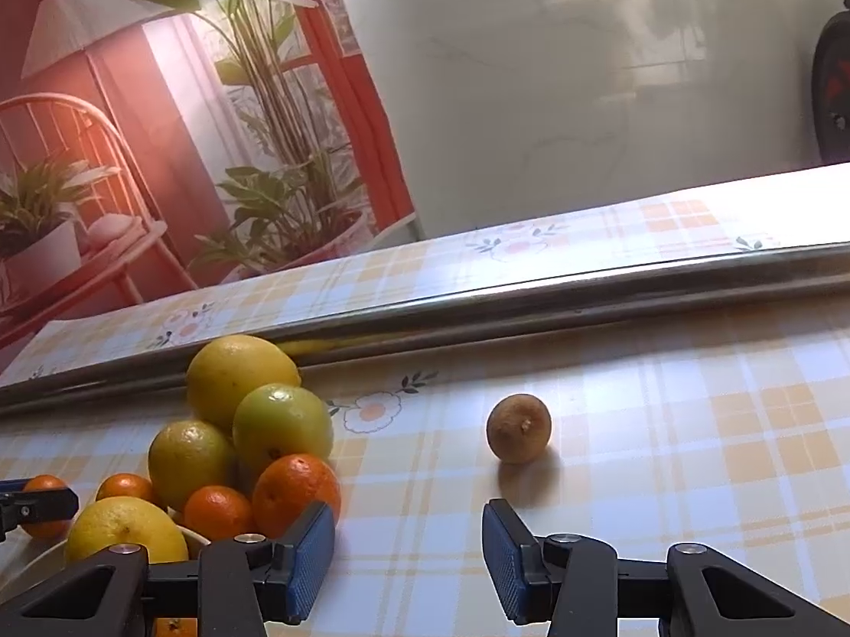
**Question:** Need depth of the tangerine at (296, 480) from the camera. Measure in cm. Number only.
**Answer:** 22.3

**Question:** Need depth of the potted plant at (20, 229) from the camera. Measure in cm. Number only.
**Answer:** 77.8

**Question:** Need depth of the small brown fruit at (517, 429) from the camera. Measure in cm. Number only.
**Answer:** 22.4

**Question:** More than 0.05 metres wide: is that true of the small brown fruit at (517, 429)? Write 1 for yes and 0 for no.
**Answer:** 0

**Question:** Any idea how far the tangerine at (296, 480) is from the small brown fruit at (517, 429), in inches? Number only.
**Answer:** 3.6

